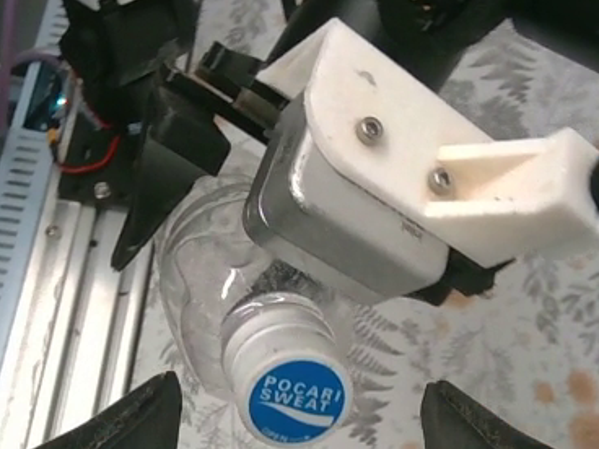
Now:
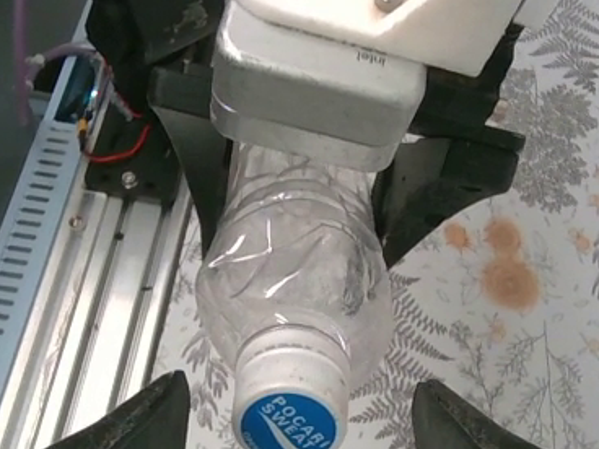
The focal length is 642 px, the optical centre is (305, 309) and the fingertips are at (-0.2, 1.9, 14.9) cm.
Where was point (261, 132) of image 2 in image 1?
[288, 251]
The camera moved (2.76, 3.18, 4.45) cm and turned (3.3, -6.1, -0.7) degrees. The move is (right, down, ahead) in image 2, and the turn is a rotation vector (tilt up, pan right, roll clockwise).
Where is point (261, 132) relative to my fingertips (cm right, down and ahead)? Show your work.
Same point in image 1: (288, 251)
Lens distortion: small
Corrected for the turn = (288, 251) rotated by (-3.3, 6.1, 0.7) degrees = (357, 288)
Parallax in y = 288 - 132 = 156 px
Pixels from centre = 288 - 309 = -21 px
Depth = (focal length * move down - pixels from centre * move ahead) / parallax = (642 * 3.18 - (-21) * 4.45) / 156 = (2041.56 - (-93.45)) / 156 = 2135.01 / 156 = 13.7 cm
Right of the camera = (x - centre x) * depth / focal length = (261 - 305) * 13.7 / 642 = -0.9 cm
Down from the camera = (y - centre y) * depth / focal length = (132 - 309) * 13.7 / 642 = -3.8 cm
From the fingertips = (right, down, depth) - fingertips = (-0.9, -3.8, 13.7) - (-0.2, 1.9, 14.9) = (-0.7, -5.7, -1.2) cm
Would the fingertips close on that exact spot? no
